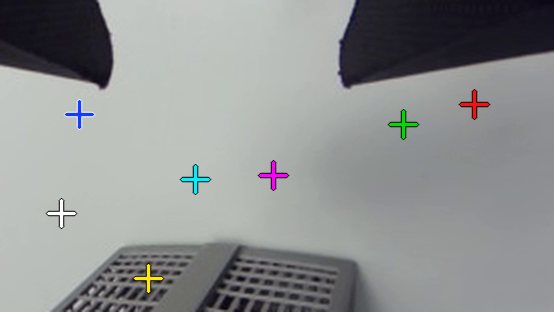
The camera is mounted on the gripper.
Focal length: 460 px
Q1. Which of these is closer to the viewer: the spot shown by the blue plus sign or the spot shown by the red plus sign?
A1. The spot shown by the red plus sign is nearer.

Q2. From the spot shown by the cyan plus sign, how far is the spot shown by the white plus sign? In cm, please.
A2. My estimate is 10.5 cm.

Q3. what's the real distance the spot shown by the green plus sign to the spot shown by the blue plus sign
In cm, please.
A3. About 17.7 cm apart.

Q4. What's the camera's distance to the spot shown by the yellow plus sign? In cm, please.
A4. Roughly 22.4 cm.

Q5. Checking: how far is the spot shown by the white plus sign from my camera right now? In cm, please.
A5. I'd estimate 27.6 cm.

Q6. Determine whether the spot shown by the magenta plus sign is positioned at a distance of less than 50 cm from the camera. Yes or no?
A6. yes

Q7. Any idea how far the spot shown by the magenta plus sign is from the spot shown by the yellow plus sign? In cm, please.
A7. Close to 8.4 cm.

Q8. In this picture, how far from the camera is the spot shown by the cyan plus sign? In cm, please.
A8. I'd say 24.4 cm.

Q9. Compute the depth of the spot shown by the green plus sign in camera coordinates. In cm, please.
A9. The depth is 20.9 cm.

